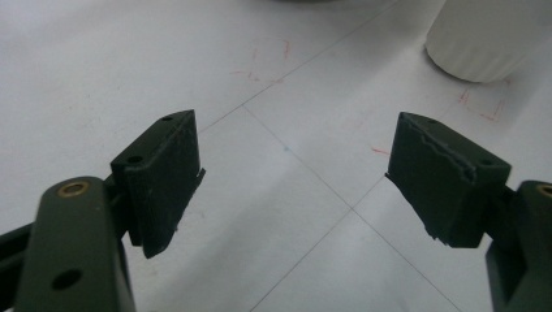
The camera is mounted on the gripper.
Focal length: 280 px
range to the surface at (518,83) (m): 0.20
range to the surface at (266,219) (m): 0.15
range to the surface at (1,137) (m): 0.16
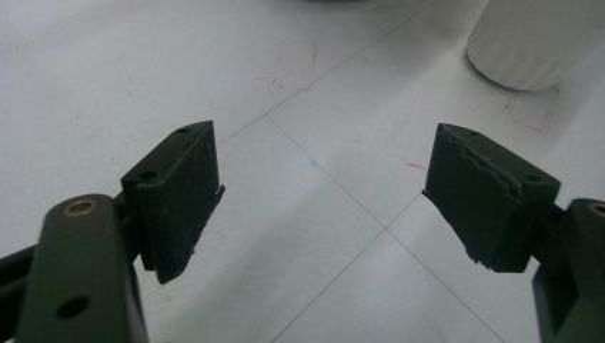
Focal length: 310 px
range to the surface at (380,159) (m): 0.17
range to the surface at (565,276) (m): 0.06
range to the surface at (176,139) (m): 0.09
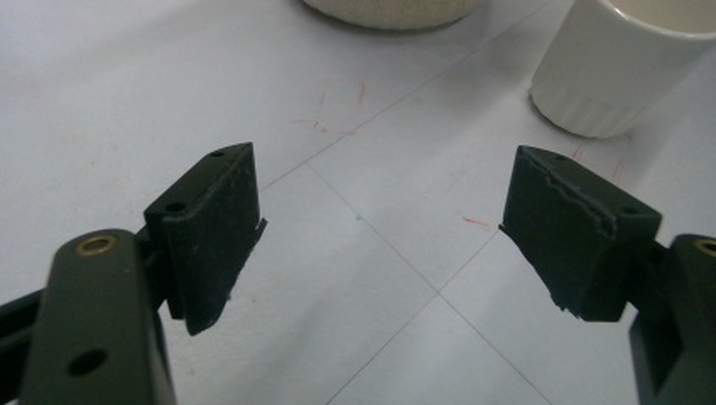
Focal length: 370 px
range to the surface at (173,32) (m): 0.24
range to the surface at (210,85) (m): 0.22
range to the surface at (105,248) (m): 0.07
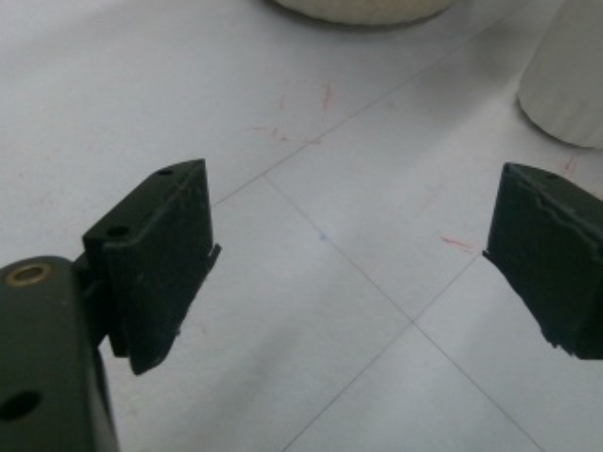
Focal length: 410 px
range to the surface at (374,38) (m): 0.24
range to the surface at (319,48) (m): 0.24
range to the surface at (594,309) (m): 0.07
